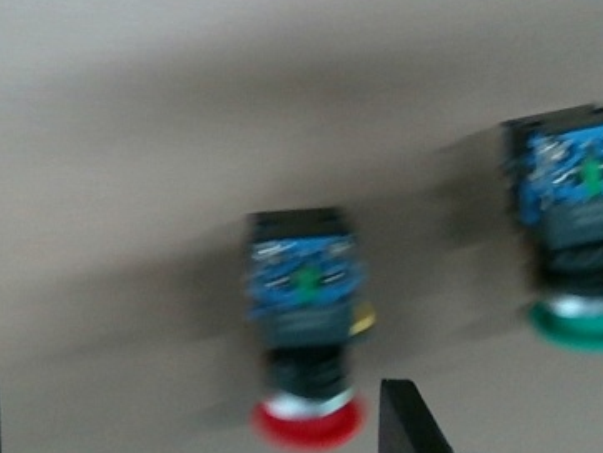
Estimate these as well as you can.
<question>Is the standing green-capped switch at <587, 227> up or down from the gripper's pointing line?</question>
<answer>up</answer>
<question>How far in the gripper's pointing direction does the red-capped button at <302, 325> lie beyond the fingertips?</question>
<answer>4.6 centimeters</answer>
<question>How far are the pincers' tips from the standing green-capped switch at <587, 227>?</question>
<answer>13.3 centimeters</answer>
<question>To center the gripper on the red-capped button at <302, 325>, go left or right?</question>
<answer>right</answer>
